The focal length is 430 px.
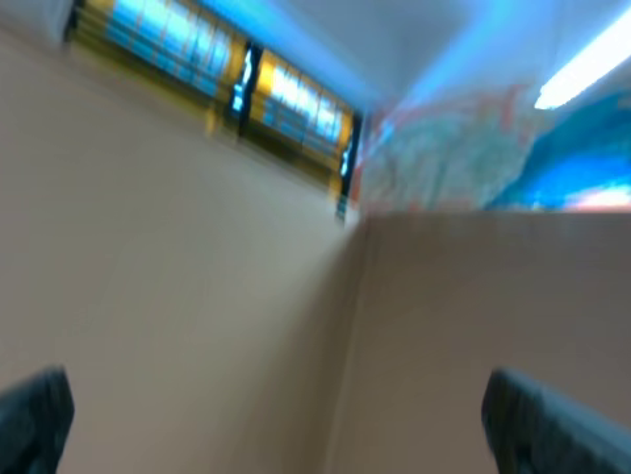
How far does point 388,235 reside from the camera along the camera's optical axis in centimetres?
117.2

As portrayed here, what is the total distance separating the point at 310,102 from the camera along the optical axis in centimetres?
180.7

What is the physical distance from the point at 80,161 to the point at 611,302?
0.972 meters

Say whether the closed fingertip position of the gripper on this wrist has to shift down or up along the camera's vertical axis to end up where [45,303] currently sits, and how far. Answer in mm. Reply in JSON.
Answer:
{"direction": "down", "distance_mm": 68}

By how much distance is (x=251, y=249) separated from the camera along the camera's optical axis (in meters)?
0.926

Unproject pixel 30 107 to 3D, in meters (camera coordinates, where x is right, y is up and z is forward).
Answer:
(-0.425, 0.194, 0.601)

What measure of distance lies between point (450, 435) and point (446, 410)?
5.1 centimetres

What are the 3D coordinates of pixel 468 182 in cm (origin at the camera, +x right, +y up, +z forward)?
(56.2, 20.2, 162.2)

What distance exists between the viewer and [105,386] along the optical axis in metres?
0.695

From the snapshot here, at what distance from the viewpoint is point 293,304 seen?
1.031 m

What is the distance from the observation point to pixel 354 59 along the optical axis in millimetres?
1392

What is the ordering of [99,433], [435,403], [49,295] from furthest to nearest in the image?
[435,403], [99,433], [49,295]

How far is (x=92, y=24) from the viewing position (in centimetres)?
122.3

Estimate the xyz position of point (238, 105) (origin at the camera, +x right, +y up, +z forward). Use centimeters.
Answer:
(-29.4, 49.5, 159.6)

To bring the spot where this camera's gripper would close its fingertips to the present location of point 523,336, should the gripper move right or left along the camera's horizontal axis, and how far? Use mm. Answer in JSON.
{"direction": "right", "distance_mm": 433}

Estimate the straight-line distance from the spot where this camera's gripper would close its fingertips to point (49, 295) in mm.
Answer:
670

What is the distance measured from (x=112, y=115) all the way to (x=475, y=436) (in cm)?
94.5

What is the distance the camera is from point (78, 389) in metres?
0.661

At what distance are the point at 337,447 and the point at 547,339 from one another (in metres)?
0.582

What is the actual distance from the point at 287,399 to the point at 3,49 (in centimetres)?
88.8

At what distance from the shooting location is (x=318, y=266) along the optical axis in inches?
42.98

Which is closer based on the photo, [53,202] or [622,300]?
[53,202]

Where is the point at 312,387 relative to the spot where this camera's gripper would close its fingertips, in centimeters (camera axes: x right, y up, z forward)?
(-0.2, -35.2, 99.8)

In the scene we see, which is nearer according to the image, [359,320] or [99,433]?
[99,433]

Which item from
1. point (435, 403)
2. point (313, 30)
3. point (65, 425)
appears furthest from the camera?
point (313, 30)

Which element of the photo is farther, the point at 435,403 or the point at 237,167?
the point at 435,403

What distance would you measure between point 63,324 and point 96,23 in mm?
1015
